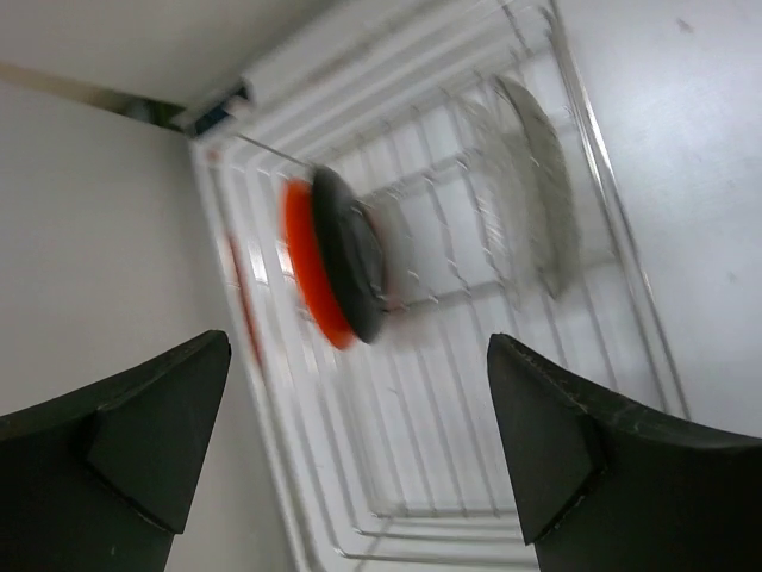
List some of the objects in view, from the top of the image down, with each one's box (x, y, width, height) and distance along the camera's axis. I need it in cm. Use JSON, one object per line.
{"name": "white wire dish rack", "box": [196, 0, 492, 571], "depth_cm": 46.8}
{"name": "black plate", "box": [312, 167, 74, 176], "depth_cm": 34.5}
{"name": "orange plate", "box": [282, 179, 73, 170], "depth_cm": 33.0}

